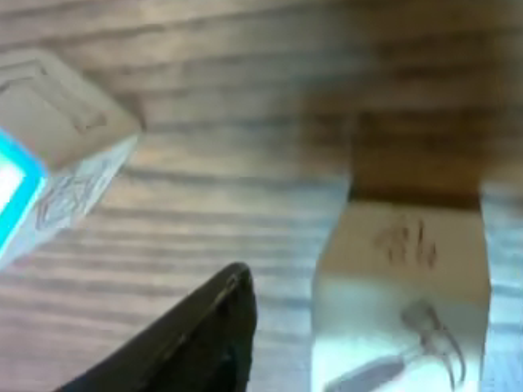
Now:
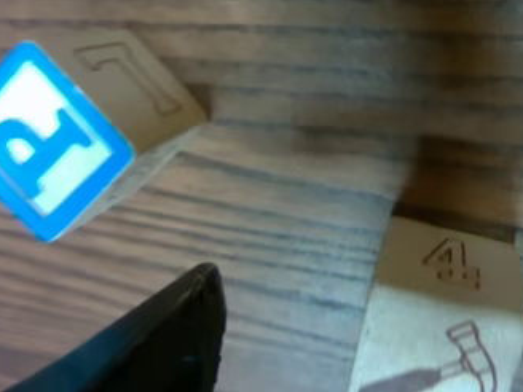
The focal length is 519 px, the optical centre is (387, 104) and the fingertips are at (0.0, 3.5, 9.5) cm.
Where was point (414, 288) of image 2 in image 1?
[363, 276]
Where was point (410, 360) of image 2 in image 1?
[369, 351]
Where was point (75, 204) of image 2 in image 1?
out of view
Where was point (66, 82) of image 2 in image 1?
out of view
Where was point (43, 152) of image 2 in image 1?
out of view
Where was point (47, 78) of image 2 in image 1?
out of view
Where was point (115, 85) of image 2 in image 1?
[23, 104]
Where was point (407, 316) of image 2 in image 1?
[358, 305]
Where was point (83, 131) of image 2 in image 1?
out of view
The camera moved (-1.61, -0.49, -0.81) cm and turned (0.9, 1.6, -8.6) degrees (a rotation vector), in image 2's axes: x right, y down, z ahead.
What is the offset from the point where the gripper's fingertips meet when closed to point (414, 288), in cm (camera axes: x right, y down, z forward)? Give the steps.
In image 1: (363, 276)
Lens distortion: small
With the camera's turn undone = (363, 276) rotated by (-0.9, -1.6, 8.6) degrees = (322, 279)
Parallax in x = 322 − 414 = -92 px
Pixels from centre = 322 − 387 = -65 px
Depth = (focal length × move right − pixels from centre × move ahead) / parallax = (519 × (-1.61) − (-65) × (-0.81)) / (-92) = (-835.59 − 52.65) / (-92) = -888.24 / (-92) = 9.7 cm
Right of the camera = (x − centre x) × depth / focal length = (414 − 387) × 9.7 / 519 = 0.5 cm
Down from the camera = (y − centre y) × depth / focal length = (288 − 104) × 9.7 / 519 = 3.4 cm
Offset = (right, down, depth) − fingertips = (0.5, 3.4, 9.7) − (0.0, 3.5, 9.5) = (0.5, -0.1, 0.2) cm
Is that point where the fingertips would close? yes
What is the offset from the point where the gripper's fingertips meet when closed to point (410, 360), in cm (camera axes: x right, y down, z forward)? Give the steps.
In image 1: (369, 351)
Lens distortion: small
With the camera's turn undone = (369, 351) rotated by (-0.9, -1.6, 8.6) degrees = (317, 355)
Parallax in x = 317 − 410 = -93 px
Pixels from centre = 317 − 387 = -70 px
Depth = (focal length × move right − pixels from centre × move ahead) / parallax = (519 × (-1.61) − (-70) × (-0.81)) / (-93) = (-835.59 − 56.7) / (-93) = -892.29 / (-93) = 9.6 cm
Right of the camera = (x − centre x) × depth / focal length = (410 − 387) × 9.6 / 519 = 0.4 cm
Down from the camera = (y − centre y) × depth / focal length = (360 − 104) × 9.6 / 519 = 4.7 cm
Offset = (right, down, depth) − fingertips = (0.4, 4.7, 9.6) − (0.0, 3.5, 9.5) = (0.4, 1.2, 0.1) cm
Is that point where the fingertips would close? maybe
